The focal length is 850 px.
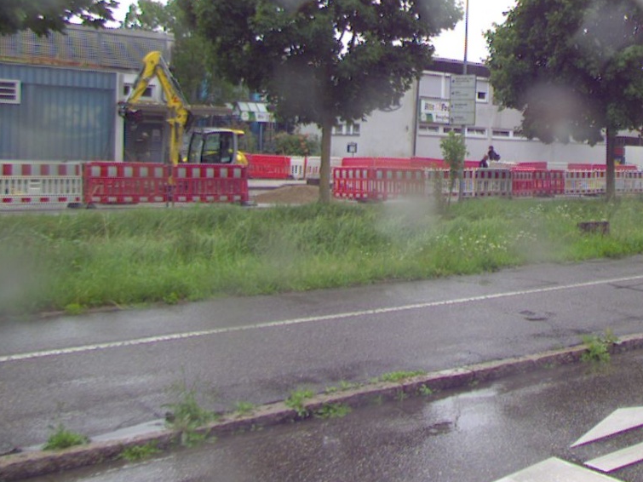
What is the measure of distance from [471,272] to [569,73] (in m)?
14.6

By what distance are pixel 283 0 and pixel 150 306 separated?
10911 mm

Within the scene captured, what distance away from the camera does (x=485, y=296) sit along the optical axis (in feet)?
28.6

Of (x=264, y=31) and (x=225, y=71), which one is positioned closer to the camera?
(x=264, y=31)

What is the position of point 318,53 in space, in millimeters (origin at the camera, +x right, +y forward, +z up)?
(-52, 18289, 3931)

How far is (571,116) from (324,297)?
1806cm

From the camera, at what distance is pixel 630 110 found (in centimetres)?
2292

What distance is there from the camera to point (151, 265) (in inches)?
390

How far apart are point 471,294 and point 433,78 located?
36.1 m

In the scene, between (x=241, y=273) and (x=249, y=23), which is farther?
(x=249, y=23)

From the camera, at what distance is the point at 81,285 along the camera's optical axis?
27.0 ft

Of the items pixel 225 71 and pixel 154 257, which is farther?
pixel 225 71

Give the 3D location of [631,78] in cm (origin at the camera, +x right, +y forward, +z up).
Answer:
(862, 2237, 432)

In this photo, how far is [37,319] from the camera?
782cm

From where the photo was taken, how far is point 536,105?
24310mm

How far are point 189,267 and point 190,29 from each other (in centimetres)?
1210

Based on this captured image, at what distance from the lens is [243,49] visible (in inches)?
734

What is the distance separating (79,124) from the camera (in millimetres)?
32176

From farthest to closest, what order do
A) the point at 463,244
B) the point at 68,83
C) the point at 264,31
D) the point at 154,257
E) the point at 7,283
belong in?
the point at 68,83
the point at 264,31
the point at 463,244
the point at 154,257
the point at 7,283

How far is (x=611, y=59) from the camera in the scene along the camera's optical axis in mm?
22622

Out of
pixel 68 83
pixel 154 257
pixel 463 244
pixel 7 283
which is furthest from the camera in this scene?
pixel 68 83

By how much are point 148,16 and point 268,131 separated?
30.5 feet

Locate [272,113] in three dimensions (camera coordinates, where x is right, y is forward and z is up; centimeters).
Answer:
(-109, 1966, 283)
